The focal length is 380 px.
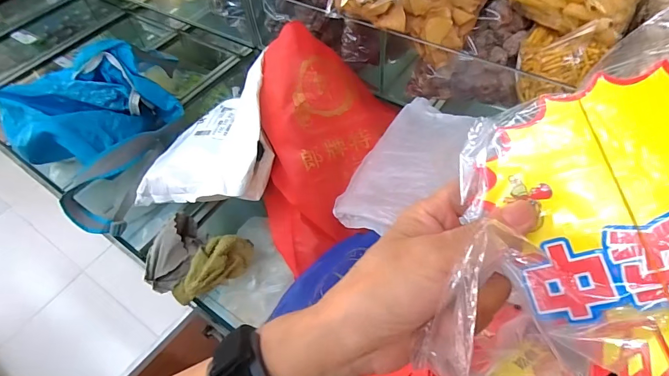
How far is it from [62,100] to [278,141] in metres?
0.483

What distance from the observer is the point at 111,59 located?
2.327 ft

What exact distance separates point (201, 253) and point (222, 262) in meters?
0.033

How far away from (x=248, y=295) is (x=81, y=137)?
1.293 feet

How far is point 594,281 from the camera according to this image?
0.637 feet

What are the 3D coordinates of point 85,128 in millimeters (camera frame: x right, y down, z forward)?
(-431, -103, 657)

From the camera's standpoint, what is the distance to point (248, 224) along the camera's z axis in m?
0.760

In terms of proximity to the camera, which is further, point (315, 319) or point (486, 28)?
point (486, 28)

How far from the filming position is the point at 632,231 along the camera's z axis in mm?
188

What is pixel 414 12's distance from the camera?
429mm

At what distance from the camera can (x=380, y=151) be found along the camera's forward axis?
0.442 metres

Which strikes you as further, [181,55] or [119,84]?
[181,55]

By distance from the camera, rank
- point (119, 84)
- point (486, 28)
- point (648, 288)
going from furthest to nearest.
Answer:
point (119, 84)
point (486, 28)
point (648, 288)

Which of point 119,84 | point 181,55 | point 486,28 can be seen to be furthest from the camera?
point 181,55

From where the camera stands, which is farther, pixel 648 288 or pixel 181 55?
pixel 181 55

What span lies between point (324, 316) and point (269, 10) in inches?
19.67

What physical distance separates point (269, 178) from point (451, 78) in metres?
0.269

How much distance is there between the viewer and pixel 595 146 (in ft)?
0.643

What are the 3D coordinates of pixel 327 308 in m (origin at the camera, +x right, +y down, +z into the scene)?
(-0.004, 0.060, 0.191)

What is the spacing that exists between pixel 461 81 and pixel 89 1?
4.239ft

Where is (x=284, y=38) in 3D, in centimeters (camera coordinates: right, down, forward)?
(-5.8, -17.4, 44.2)

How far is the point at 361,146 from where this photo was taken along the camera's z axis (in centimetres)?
47.7

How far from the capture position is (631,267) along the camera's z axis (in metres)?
0.189
